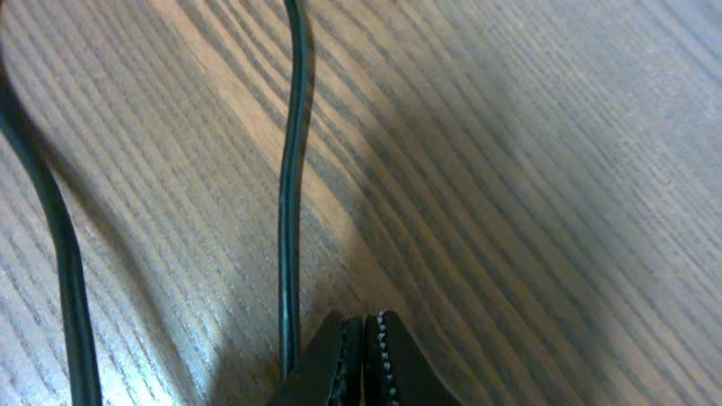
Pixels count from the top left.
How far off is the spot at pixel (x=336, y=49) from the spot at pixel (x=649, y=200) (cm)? 13.8 cm
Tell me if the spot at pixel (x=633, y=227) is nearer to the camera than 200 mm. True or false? True
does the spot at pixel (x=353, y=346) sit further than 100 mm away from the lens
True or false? False
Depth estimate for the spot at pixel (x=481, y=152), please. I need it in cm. 13.6 cm
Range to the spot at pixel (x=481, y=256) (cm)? 12.4 cm
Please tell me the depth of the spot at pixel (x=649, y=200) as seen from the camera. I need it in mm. 147 mm
